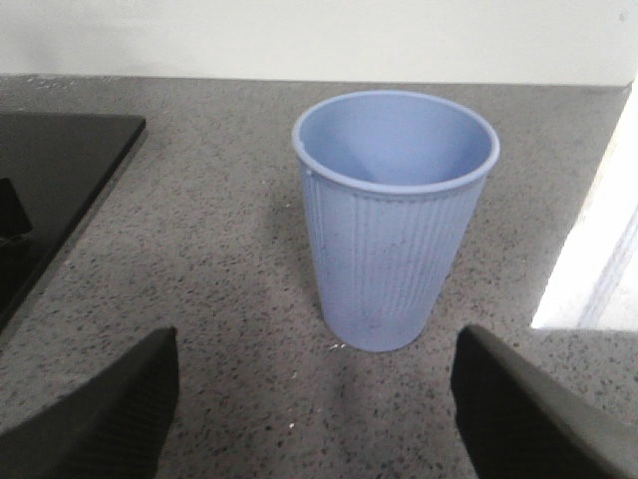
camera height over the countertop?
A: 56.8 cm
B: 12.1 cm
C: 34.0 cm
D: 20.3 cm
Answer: D
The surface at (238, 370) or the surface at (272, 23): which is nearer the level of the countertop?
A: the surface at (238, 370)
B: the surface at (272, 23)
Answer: A
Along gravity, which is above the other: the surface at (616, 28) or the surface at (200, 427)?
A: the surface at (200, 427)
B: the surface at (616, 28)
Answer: B
